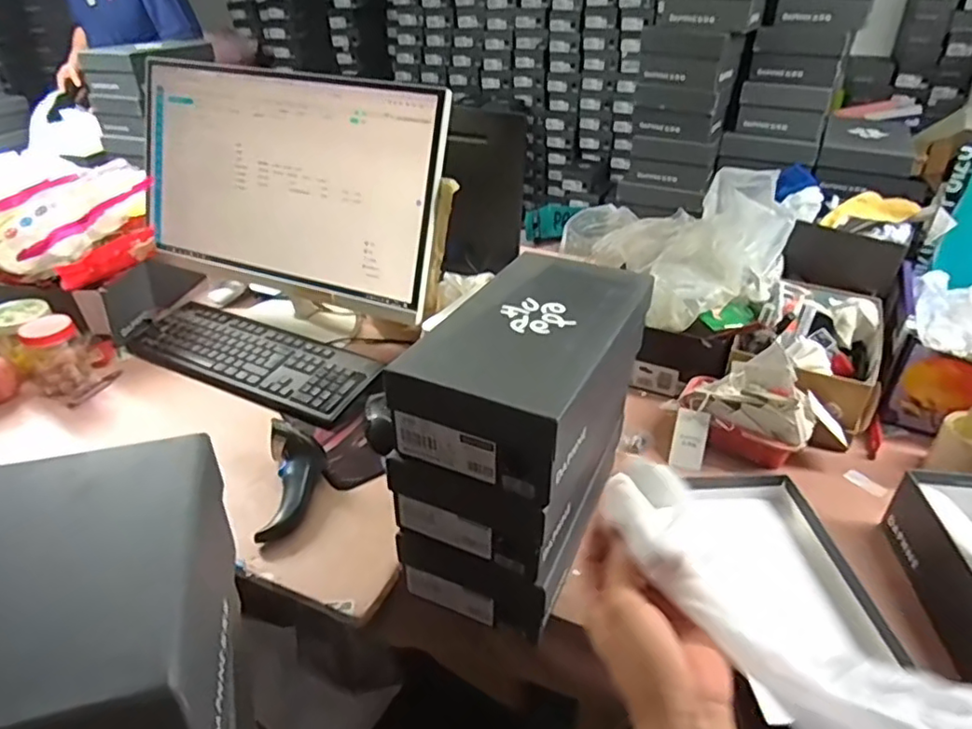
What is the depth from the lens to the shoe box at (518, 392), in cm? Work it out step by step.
Opposite edges: (555, 255), (478, 481)
Physical span across the line of sight ≈ 24.5 cm
Span in the image = sqrt((555 - 478)^2 + (481 - 255)^2) = 239 px
Focal length ≈ 620 px
Depth = focal length * physical span / span in the image = 620 * 24.5 / 239 = 63.6 cm
